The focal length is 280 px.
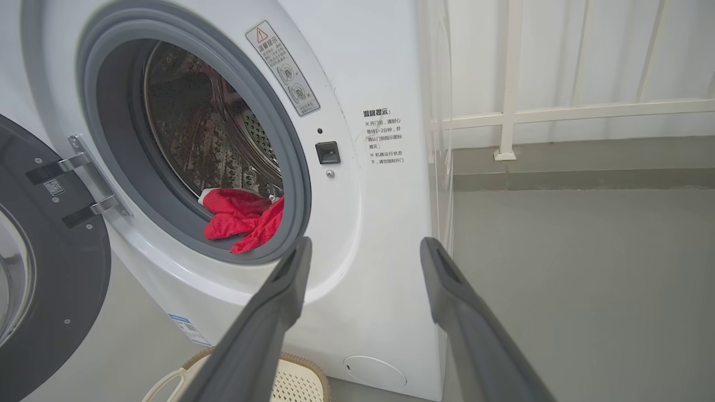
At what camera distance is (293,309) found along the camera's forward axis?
0.077 meters

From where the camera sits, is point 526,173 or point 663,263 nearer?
point 663,263

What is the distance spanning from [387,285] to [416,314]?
52mm

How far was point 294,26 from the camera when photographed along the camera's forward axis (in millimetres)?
199

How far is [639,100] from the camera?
0.736 metres

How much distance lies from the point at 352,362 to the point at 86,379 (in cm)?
65.9

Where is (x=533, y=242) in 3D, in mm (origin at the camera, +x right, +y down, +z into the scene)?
(446, 101, 689)

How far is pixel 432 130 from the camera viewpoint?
215 millimetres

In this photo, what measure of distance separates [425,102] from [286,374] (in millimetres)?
444

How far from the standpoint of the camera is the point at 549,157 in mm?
872

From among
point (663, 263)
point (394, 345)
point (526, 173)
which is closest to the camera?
point (394, 345)

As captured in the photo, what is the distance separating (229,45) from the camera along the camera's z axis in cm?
22.5

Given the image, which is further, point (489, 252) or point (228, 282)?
point (489, 252)

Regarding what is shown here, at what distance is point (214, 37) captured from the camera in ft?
0.737

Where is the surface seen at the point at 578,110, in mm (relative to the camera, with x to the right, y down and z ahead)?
(645, -273, 780)

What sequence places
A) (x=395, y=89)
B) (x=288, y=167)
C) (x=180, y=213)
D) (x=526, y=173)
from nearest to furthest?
(x=395, y=89) < (x=288, y=167) < (x=180, y=213) < (x=526, y=173)

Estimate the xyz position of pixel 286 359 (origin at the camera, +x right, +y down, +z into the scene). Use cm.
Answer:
(-10.8, 23.6, 40.8)

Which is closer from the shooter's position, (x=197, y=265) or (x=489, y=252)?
(x=197, y=265)

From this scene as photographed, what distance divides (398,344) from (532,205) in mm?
681

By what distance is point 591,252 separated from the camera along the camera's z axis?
24.88 inches

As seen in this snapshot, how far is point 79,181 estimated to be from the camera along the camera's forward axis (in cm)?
36.1

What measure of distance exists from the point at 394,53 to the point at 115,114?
376 millimetres

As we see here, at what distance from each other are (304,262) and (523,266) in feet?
2.270
